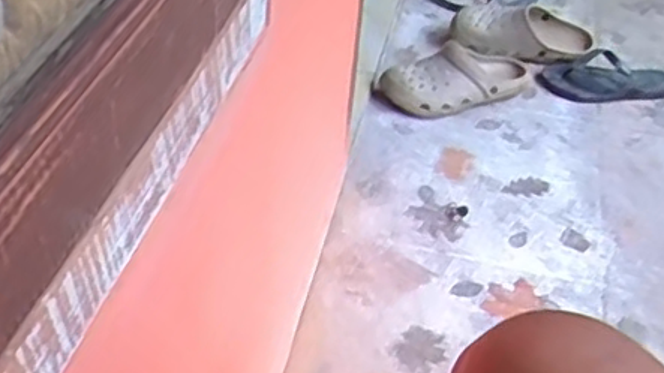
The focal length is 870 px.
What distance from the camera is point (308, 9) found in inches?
46.07

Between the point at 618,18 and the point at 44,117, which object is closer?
the point at 44,117

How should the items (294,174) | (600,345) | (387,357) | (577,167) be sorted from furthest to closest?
(577,167) → (294,174) → (387,357) → (600,345)

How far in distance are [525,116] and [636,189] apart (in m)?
0.239

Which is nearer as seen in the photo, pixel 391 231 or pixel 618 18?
pixel 391 231

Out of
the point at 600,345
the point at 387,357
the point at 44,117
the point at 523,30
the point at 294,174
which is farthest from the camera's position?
the point at 523,30

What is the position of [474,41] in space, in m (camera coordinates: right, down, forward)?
(0.255, -0.260, 1.565)

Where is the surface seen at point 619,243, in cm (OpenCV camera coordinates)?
(42.4, 8.4, 127.4)

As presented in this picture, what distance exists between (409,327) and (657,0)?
1032 millimetres

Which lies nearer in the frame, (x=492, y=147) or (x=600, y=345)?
(x=600, y=345)

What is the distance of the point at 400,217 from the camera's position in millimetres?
1307

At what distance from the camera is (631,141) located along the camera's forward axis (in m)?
1.432

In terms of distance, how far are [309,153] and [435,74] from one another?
35.4 centimetres

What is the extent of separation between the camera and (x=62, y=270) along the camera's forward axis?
36.6cm

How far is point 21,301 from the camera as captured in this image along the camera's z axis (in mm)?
332

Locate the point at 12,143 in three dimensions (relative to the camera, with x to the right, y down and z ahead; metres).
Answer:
(-0.115, -0.016, 0.319)

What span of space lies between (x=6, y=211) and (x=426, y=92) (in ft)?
3.981

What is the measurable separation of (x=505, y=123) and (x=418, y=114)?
0.489ft

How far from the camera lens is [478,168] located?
55.34 inches

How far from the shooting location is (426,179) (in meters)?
1.375

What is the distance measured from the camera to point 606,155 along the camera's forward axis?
140.6cm

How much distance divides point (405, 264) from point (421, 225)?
107 mm

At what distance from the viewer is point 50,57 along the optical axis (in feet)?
1.161
